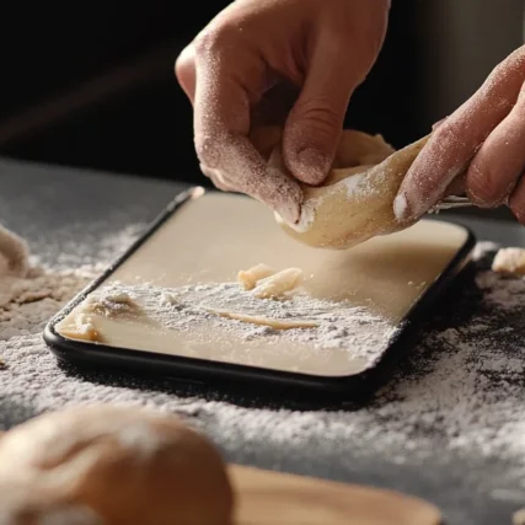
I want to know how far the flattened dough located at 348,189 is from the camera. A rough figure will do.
1.11 meters
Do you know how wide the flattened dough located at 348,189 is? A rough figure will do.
0.05 meters
